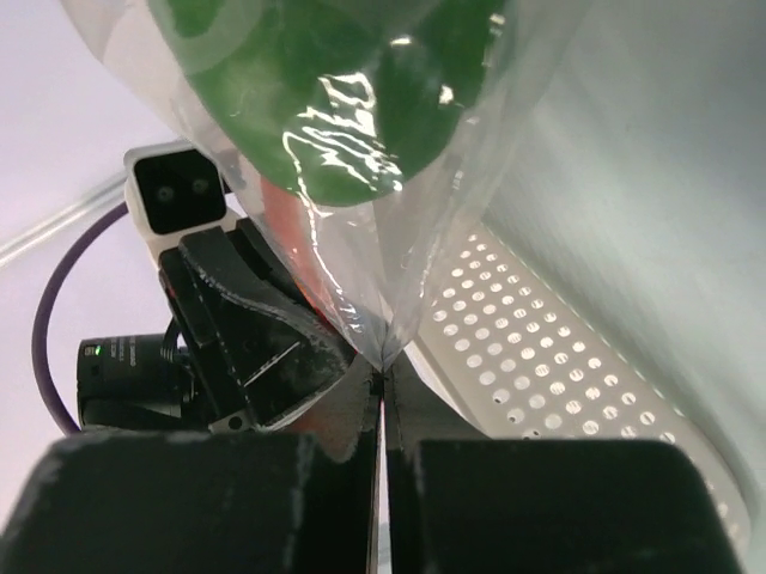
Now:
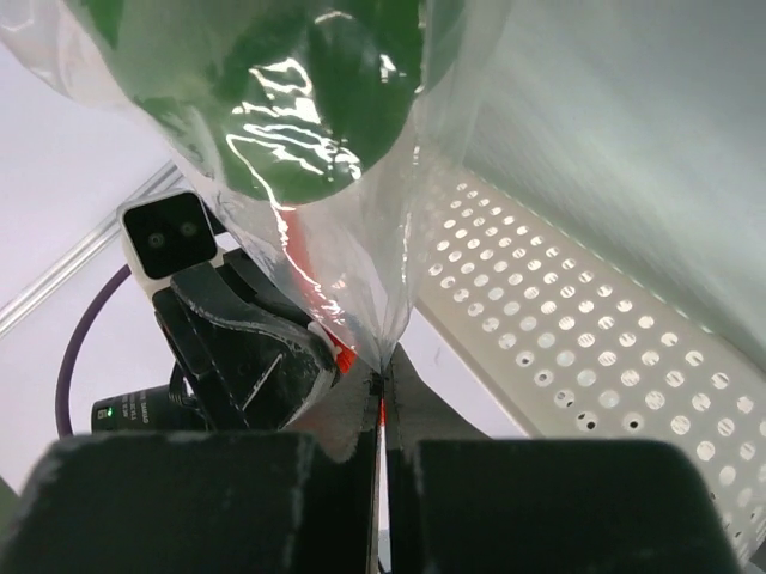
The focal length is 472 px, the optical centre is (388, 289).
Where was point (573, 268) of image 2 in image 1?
[541, 308]
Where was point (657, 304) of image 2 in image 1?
[605, 349]
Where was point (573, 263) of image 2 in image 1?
[541, 304]
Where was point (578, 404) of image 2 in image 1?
[526, 422]
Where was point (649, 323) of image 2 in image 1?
[596, 364]
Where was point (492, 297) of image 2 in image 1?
[467, 321]
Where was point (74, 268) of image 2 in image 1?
[51, 231]
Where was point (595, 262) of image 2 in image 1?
[559, 305]
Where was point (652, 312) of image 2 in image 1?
[600, 355]
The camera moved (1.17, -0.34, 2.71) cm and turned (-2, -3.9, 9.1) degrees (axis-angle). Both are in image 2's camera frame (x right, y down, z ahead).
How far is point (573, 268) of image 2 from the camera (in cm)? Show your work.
In image 1: (541, 308)
Lens distortion: small
With the camera's turn undone = (541, 308) rotated by (2, 3.9, -9.1) degrees = (577, 264)
Shift in x = 577 - 573 = 4 px, too small to triangulate
Depth by eye: about 22.2 cm
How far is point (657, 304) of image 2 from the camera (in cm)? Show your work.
In image 1: (605, 349)
Lens distortion: small
With the camera's turn undone = (605, 349) rotated by (2, 3.9, -9.1) degrees = (650, 295)
Shift in y = 295 - 304 = -9 px, too small to triangulate
Depth by eye: about 20.0 cm
